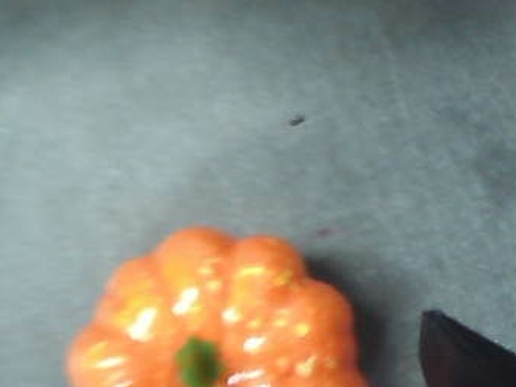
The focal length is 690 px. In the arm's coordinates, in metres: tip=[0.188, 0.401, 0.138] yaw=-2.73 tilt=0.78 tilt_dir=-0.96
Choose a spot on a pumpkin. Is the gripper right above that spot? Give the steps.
Pumpkin: pixel (216, 381)
Going straight down, the gripper lands at: (217, 373)
Gap right in the picture: about -0.001 m
Gap up in the picture: about -0.002 m
Picture right, in the arm's axes = (cos(yaw), sin(yaw)) = (cos(-2.73), sin(-2.73)) = (-0.916, -0.400)
Picture up, in the arm's axes = (-sin(yaw), cos(yaw)) = (0.400, -0.916)
Move = gap right * picture right + gap up * picture up = -0.001 * (-0.916, -0.400) + (-0.002) * (0.400, -0.916) = (0.000, 0.002) m
Target = tip + move = (0.188, 0.401) + (0.000, 0.002) = (0.188, 0.403) m
Length of the move = sqrt(0.000^2 + 0.002^2) = 0.002 m
Lined up (within 0.02 m)? 0.002 < 0.02, so yes
